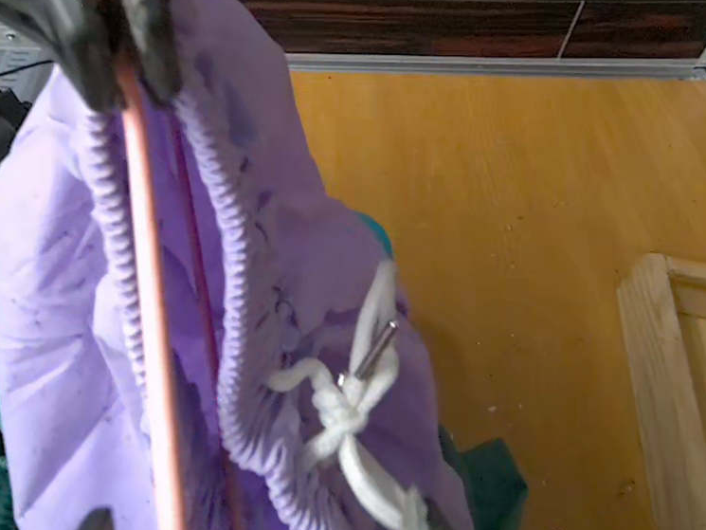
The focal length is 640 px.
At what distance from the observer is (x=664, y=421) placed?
49.6 centimetres

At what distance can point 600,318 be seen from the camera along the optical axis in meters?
0.573

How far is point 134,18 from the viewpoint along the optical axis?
0.288ft

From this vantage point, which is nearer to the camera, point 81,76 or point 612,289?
point 81,76

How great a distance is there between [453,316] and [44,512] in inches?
15.52

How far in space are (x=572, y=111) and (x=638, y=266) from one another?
0.696 ft

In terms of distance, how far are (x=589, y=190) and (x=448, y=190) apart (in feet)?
0.438

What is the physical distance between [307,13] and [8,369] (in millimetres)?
619

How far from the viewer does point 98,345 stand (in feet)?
0.655

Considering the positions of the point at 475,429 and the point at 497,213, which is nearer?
the point at 475,429

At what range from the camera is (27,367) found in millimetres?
196

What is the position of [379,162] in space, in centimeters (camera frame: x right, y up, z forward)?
(2.3, 9.7, 63.9)

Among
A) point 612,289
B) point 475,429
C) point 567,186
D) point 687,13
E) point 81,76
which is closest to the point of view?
point 81,76

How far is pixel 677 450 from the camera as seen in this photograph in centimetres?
47.7

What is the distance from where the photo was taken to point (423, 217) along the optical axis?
1.997ft

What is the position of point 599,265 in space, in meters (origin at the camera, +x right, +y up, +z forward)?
(0.206, 0.004, 0.603)

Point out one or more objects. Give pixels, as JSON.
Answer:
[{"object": "pink hanger", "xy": [160, 346]}, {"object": "white drawstring", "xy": [348, 415]}]

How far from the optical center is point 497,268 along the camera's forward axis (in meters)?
0.587
